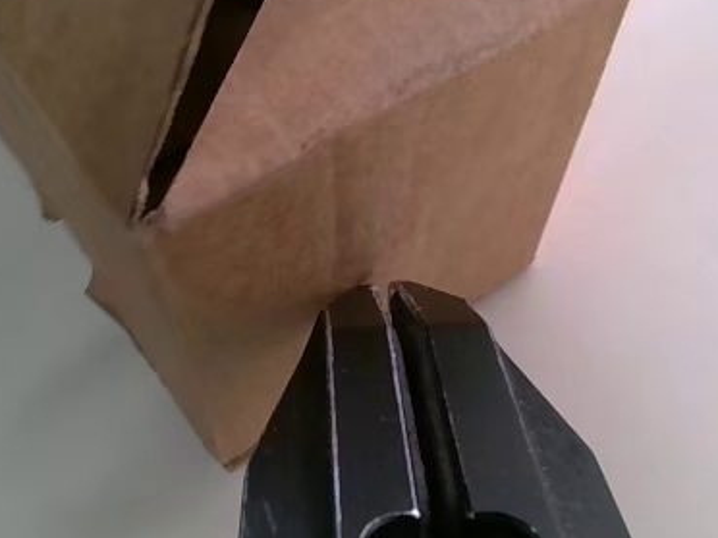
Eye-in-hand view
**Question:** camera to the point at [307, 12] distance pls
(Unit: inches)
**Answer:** 3.0 in

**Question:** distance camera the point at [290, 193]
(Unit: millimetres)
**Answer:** 73 mm

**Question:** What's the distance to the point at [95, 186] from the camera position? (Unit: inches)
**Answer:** 2.7 in

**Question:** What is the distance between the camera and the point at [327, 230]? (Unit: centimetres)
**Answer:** 8.3 cm

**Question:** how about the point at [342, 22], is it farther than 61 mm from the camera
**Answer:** Yes

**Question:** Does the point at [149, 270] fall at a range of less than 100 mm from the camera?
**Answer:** Yes

